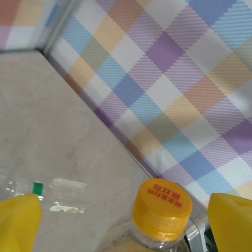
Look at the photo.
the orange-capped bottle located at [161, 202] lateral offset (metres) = right 0.019
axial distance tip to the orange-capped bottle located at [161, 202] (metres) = 0.009
